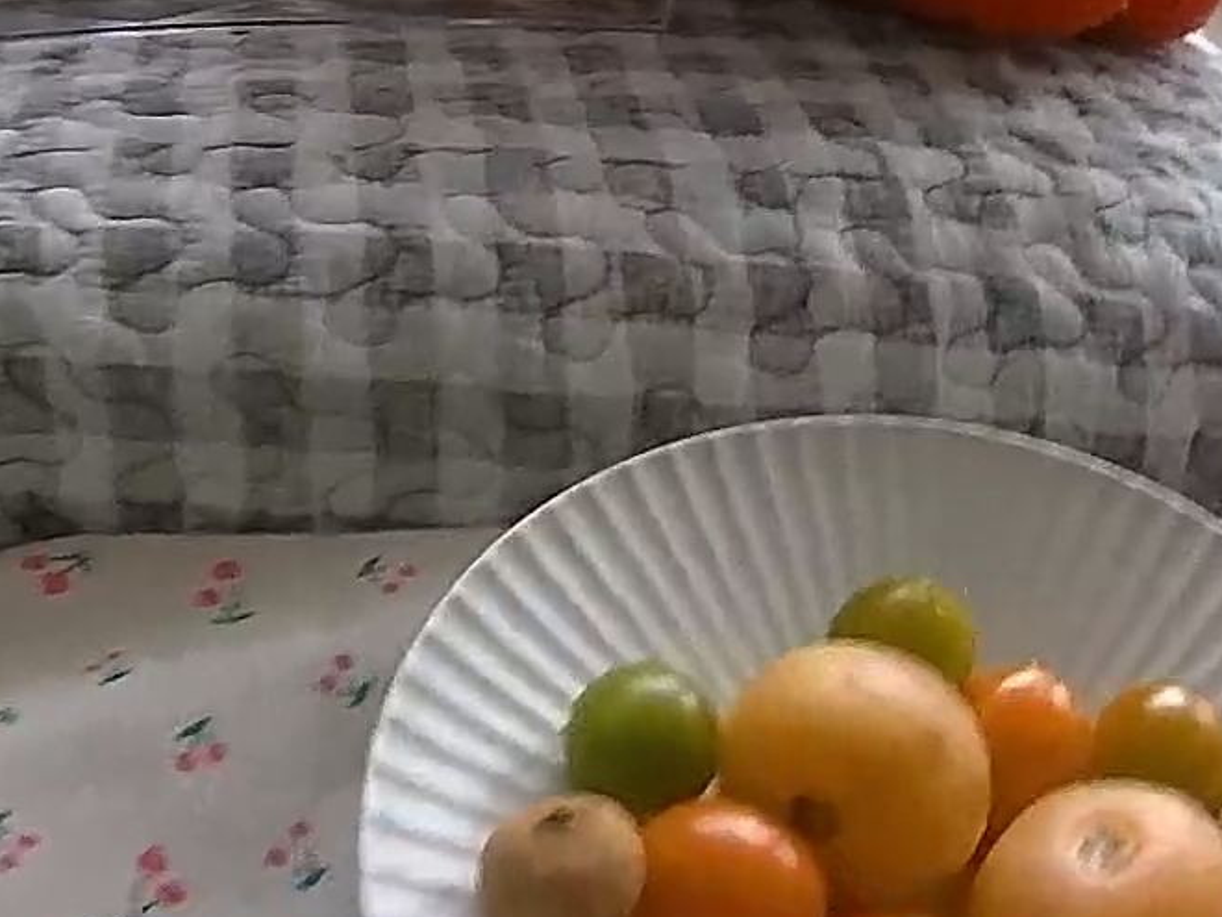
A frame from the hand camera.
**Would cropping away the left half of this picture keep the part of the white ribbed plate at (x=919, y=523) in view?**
Yes

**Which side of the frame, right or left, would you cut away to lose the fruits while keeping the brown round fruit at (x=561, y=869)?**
Right

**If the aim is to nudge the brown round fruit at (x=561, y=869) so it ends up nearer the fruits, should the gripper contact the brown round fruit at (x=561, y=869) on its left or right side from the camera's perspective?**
Left

